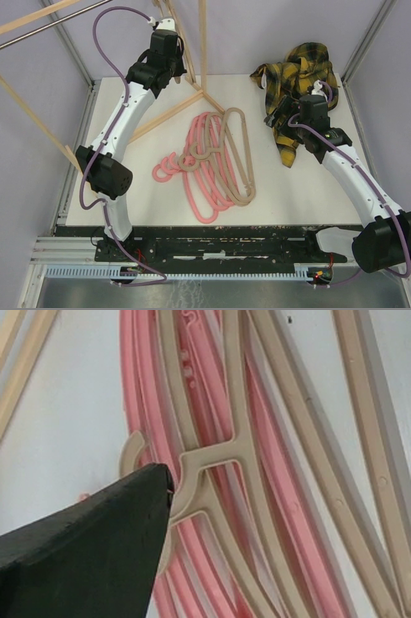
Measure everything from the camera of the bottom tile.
Operator: Where along the depth axis is the surface at (352, 441), counting from the camera? Answer in meters. Just the number.
Robot: 0.358
Operator: Measure how far the surface at (370, 585) and the surface at (248, 323) are from each other. Answer in meters. Just the number.
Robot: 0.208
Operator: For the log: distance between the surface at (306, 514) and the surface at (267, 458)? Answer in meters. Just the number.
Robot: 0.050
Operator: What's the distance to the surface at (267, 458) from the camera position? Answer in meters. Just the number.
Robot: 0.396
Operator: Distance, the surface at (186, 465) to the surface at (347, 406)? Answer in meters. Just the number.
Robot: 0.135
Operator: please estimate depth for the surface at (370, 585)
Answer in meters. Just the number.
Robot: 0.355
